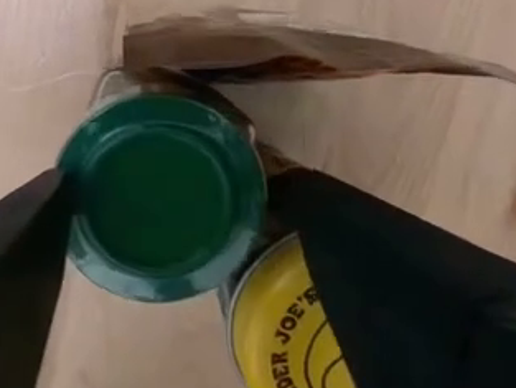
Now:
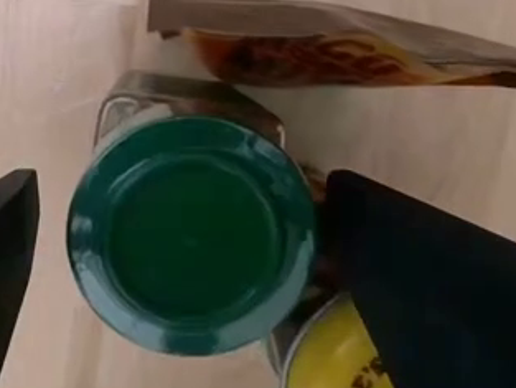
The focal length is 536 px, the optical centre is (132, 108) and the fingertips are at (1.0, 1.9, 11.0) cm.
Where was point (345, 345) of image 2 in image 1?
[284, 278]
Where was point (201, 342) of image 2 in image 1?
[164, 288]
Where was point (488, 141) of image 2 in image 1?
[432, 134]
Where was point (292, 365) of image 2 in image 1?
[240, 297]
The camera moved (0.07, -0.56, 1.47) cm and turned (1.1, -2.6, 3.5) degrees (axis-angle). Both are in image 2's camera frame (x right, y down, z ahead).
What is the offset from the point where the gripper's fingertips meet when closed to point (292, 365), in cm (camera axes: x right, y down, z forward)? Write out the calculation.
In image 1: (240, 297)
Lens distortion: small
Without the rotation = (240, 297) rotated by (-1.1, 2.6, -3.5) degrees = (278, 303)
Disparity in y = 303 - 365 = -62 px
Pixels from centre = 303 - 108 = 195 px
Depth = (focal length × move down - pixels from centre × move ahead) / disparity = (536 × (-0.56) - 195 × 1.47) / (-62) = (-300.16 - 286.65) / (-62) = -586.81 / (-62) = 9.5 cm
Right of the camera = (x - centre x) × depth / focal length = (292 - 132) × 9.5 / 536 = 2.8 cm
Down from the camera = (y - centre y) × depth / focal length = (365 - 108) × 9.5 / 536 = 4.6 cm
Offset = (right, down, depth) - fingertips = (2.8, 4.6, 9.5) - (1.0, 1.9, 11.0) = (1.8, 2.7, -1.5) cm
Between the fingers? no
